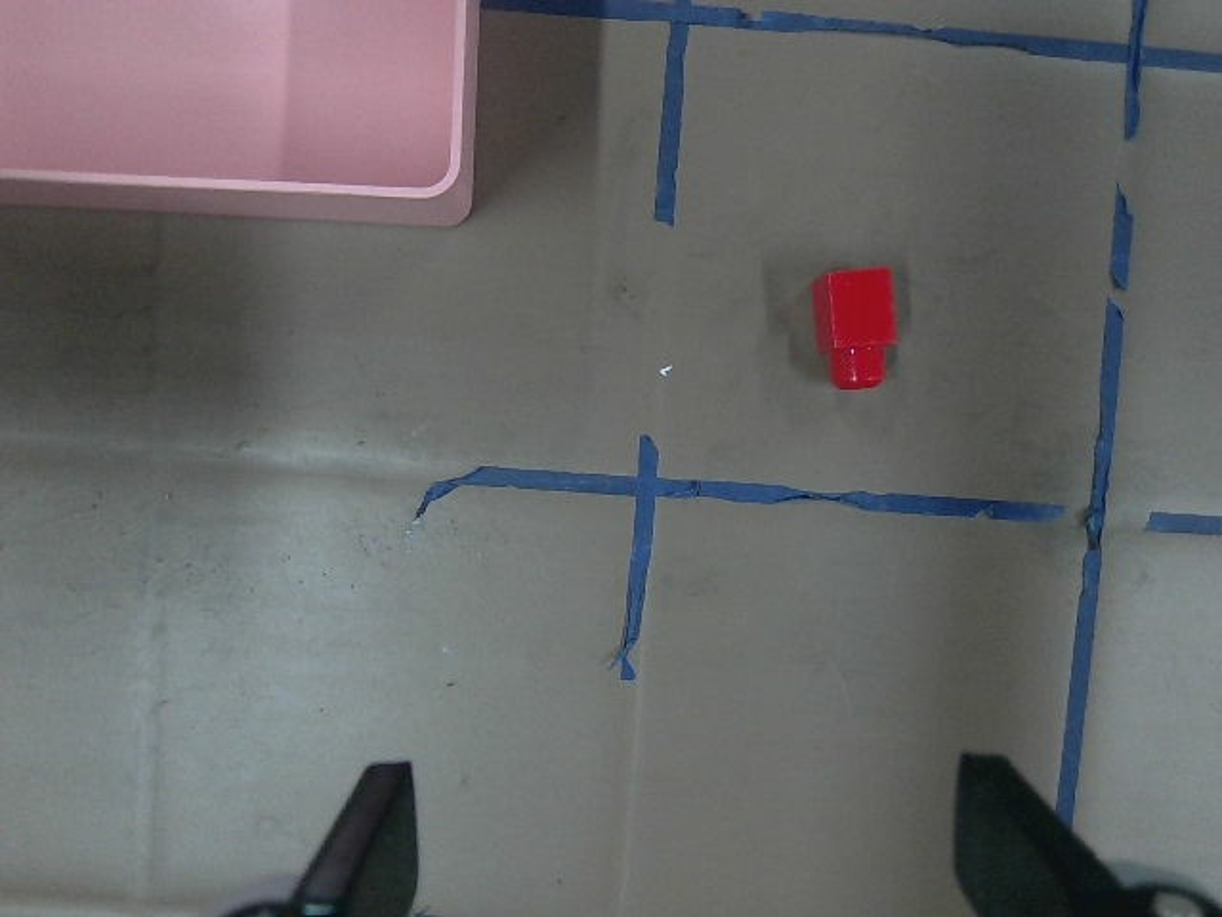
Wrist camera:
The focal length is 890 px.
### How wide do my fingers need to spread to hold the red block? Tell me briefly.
About 3.9 cm.

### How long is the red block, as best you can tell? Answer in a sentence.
It's about 5.7 cm long.

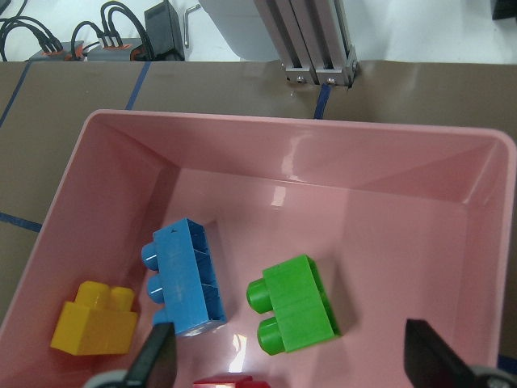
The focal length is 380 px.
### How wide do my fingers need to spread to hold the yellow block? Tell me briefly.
About 6.5 cm.

